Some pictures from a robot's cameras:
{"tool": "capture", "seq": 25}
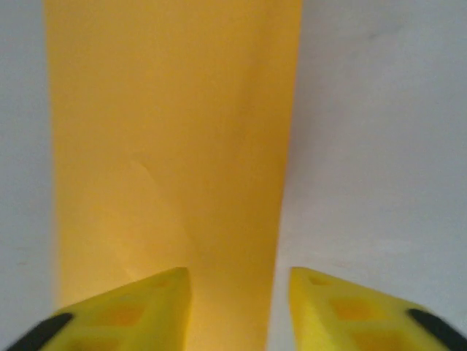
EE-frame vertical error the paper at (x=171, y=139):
3.3 cm up
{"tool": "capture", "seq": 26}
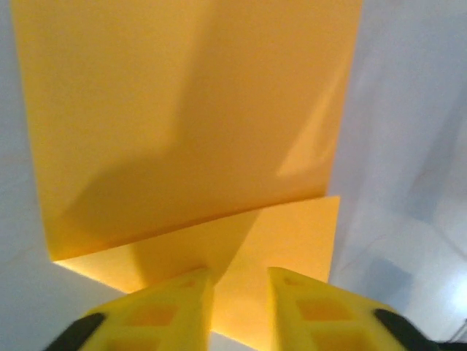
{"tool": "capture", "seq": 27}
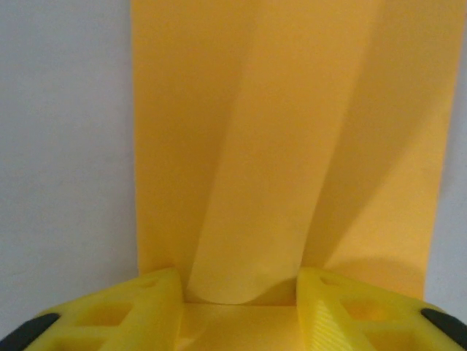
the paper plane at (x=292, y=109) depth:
8.7 cm
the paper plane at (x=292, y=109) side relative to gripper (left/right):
right
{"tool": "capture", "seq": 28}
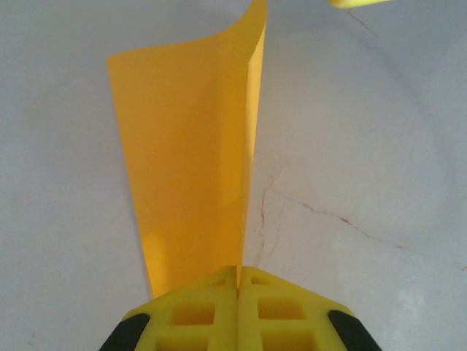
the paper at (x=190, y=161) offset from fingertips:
2.1 cm left, 2.2 cm up, 4.9 cm forward
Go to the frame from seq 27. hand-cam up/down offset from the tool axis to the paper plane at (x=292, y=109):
5.2 cm up
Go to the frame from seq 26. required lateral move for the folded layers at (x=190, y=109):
left
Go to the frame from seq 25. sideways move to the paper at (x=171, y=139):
2.8 cm left
